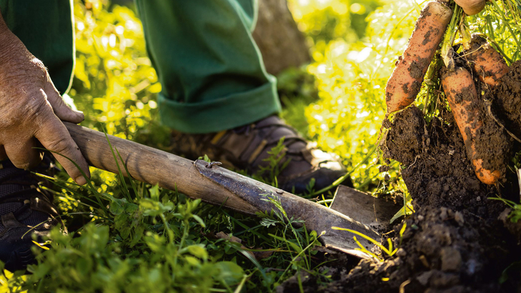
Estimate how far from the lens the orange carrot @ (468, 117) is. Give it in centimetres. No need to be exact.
54

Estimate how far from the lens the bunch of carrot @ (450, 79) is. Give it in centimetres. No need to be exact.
55

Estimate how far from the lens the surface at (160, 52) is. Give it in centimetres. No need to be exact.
79

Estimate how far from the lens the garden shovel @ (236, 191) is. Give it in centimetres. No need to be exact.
57

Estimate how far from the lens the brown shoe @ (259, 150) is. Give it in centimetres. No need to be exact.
76

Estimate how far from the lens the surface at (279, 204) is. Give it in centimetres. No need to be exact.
55

